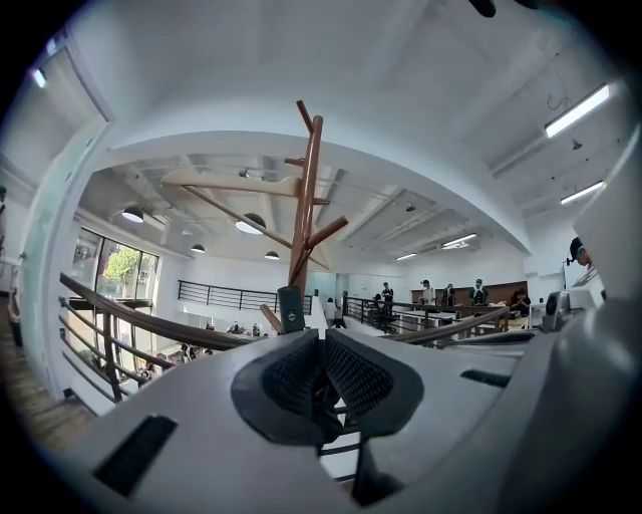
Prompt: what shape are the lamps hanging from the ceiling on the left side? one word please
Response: round

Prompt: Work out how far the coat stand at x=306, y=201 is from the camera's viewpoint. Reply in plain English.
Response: It's 30 cm away.

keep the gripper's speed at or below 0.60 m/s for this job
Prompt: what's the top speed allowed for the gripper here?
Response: 0.60 m/s

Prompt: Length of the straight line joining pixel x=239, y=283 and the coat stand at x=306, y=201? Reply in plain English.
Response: My estimate is 643 cm.

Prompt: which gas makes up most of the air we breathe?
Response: nitrogen

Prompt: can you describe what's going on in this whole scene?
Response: a wide fisheye view shows a big white indoor space with a brown wooden post with peg-like branches standing just beyond a pair of black gripper fingers. behind it there are curved railings, and a few people are in the background on the right. a tall window on the left shows some greenery outside.

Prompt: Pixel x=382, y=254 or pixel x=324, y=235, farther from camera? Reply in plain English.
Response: Farther: pixel x=382, y=254

